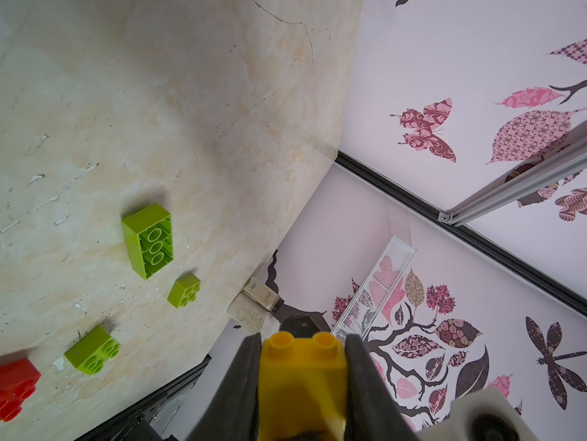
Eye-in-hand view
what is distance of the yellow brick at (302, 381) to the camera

7.5 cm

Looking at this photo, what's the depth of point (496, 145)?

51.0 cm

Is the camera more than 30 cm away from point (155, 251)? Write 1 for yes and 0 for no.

0

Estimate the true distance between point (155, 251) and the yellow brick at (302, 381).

20.6 cm

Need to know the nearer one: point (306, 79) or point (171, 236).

Point (171, 236)

